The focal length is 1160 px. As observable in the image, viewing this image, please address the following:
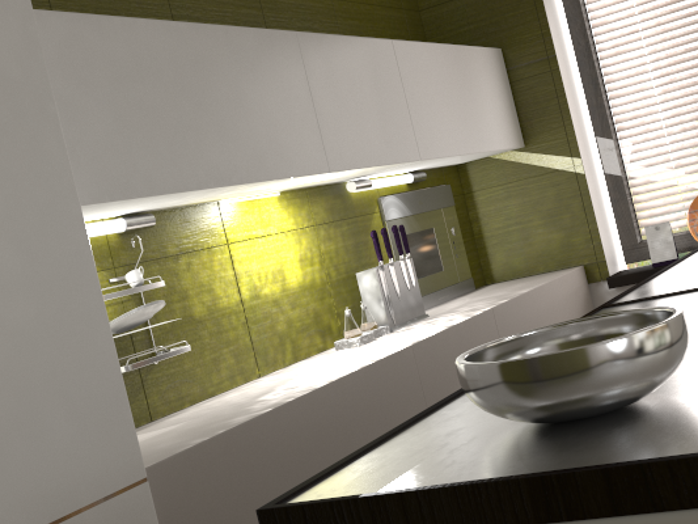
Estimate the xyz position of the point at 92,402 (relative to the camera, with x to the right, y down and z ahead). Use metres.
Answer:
(-0.48, 0.27, 2.22)

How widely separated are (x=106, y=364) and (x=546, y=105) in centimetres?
303

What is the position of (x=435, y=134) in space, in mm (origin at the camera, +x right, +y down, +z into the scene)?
(310, -458, 4147)

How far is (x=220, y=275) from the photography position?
135 inches

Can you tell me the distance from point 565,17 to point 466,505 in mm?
4059

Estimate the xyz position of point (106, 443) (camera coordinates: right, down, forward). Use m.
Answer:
(-0.46, 0.34, 2.23)

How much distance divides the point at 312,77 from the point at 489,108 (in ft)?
4.50

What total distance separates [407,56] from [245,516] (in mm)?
2034

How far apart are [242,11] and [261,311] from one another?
101 centimetres

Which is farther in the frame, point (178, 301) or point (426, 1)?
point (426, 1)

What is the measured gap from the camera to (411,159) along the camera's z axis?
12.9ft

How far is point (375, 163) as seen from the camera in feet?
12.1

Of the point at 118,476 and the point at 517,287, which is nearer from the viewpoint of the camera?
the point at 118,476

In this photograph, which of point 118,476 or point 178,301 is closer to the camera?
point 118,476

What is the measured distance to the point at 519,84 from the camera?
4.91 metres

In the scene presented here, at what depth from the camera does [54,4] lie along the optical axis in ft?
9.99

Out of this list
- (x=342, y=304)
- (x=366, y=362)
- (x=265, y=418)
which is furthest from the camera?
(x=342, y=304)

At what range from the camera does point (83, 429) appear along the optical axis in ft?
7.16

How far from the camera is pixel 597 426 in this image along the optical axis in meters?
1.44

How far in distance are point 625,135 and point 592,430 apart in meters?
3.69

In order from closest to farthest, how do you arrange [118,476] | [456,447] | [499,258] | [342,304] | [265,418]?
[456,447]
[118,476]
[265,418]
[342,304]
[499,258]

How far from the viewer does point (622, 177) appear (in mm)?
4912

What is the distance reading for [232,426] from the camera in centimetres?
260
